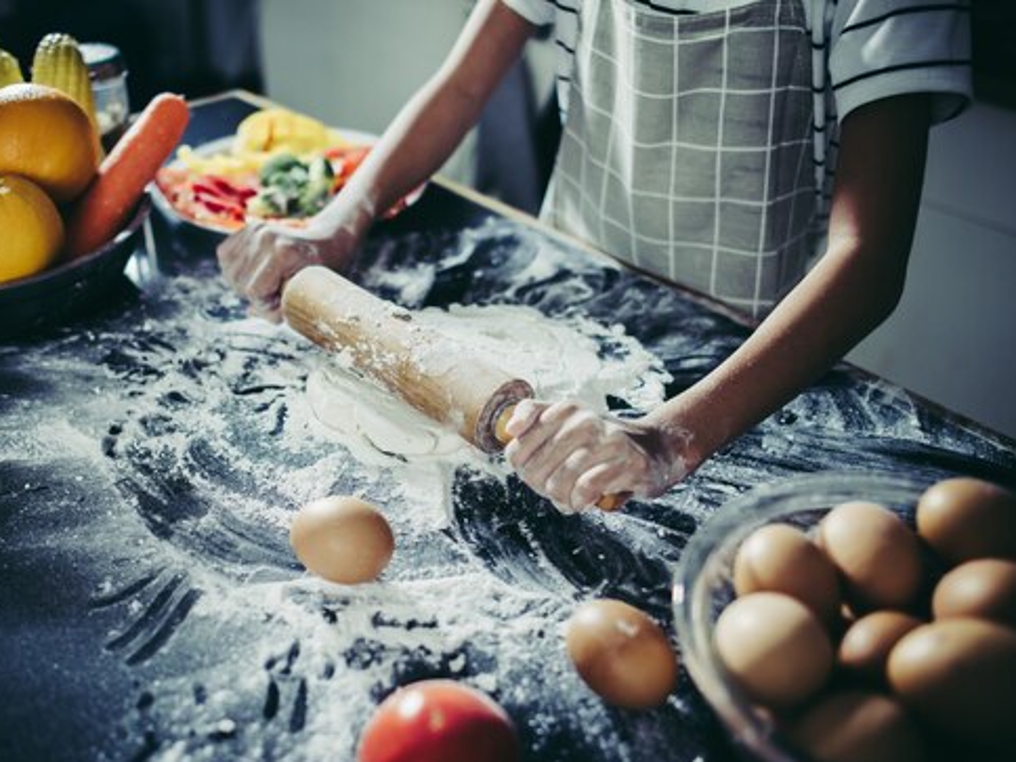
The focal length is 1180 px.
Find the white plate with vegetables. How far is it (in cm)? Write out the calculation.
Position in the image: (261, 173)
Opposite edges: (152, 196), (372, 143)
Span in pixels = √((372 − 152)² + (196 − 143)²) = 226 px
True span ≈ 17.8 cm
Depth = focal length × true span ÷ span in pixels = 1180 × 17.8 ÷ 226 = 92.9 cm
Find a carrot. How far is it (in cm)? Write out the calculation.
Position in the image: (127, 175)
Opposite edges: (68, 257), (181, 95)
Span in pixels = √((181 − 68)² + (257 − 95)²) = 198 px
True span ≈ 12.9 cm
Depth = focal length × true span ÷ span in pixels = 1180 × 12.9 ÷ 198 = 76.9 cm
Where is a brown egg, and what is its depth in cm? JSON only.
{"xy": [977, 681], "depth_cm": 44.2}
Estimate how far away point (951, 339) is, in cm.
115.2
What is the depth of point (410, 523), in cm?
62.3
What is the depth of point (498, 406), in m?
0.65
